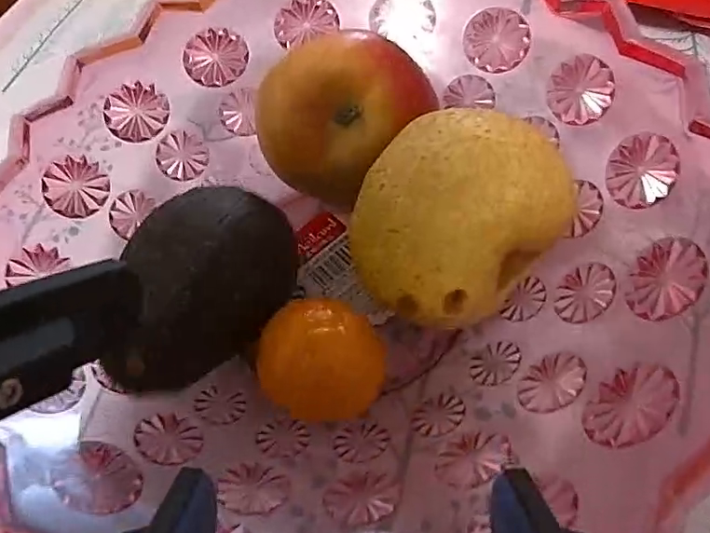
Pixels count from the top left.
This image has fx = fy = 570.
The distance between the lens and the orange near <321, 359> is 16.4 cm.
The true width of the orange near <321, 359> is 3.9 cm.
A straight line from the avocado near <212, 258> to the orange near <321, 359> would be 4.4 cm long.
